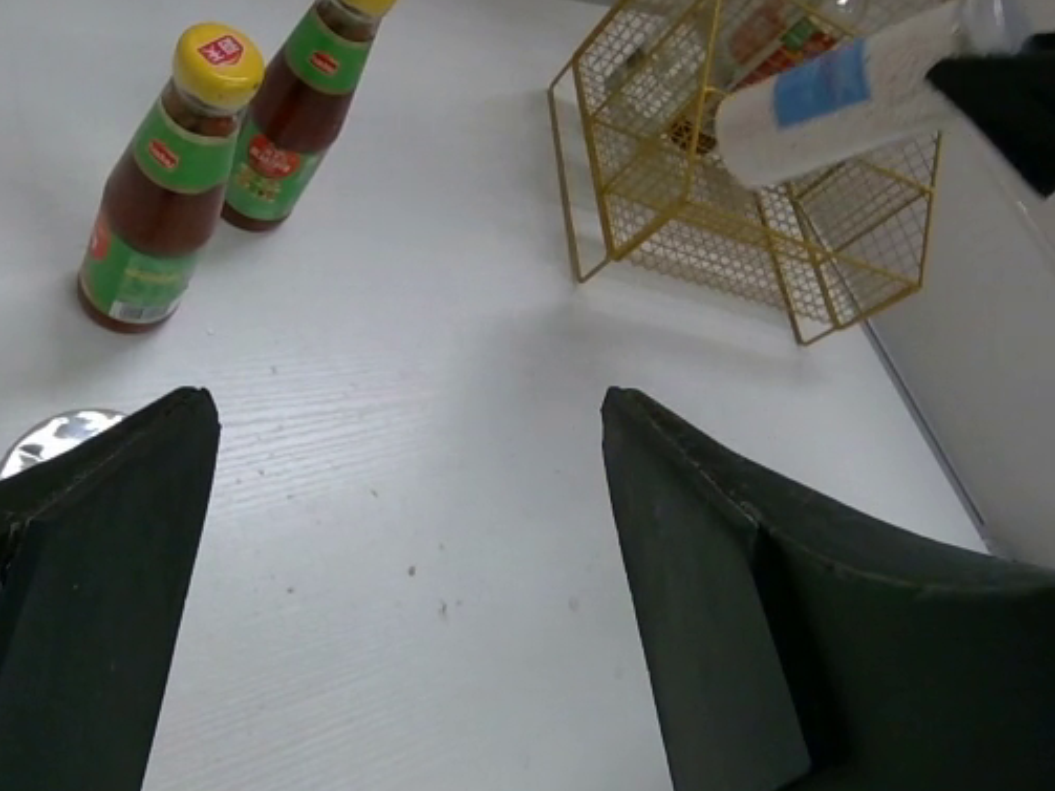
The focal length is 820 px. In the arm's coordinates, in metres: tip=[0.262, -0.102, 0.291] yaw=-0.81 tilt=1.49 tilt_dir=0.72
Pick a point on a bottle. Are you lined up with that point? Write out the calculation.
Bottle: pixel (300, 108)
Spot straight below the gripper: (127, 668)
Gap right in the picture ~ 0.016 m
Gap up in the picture ~ 0.255 m
Picture right, in the arm's axes = (cos(yaw), sin(yaw)) = (cos(-0.81), sin(-0.81)) = (0.689, -0.724)
Picture up, in the arm's axes = (-sin(yaw), cos(yaw)) = (0.724, 0.689)
Move = gap right * picture right + gap up * picture up = 0.016 * (0.689, -0.724) + 0.255 * (0.724, 0.689) = (0.196, 0.164) m
New position = tip + move = (0.262, -0.102) + (0.196, 0.164) = (0.458, 0.062) m
Distance to move = sqrt(0.196**2 + 0.164**2) = 0.256 m
Lined up (within 0.02 m)? 0.256 >= 0.02, so no
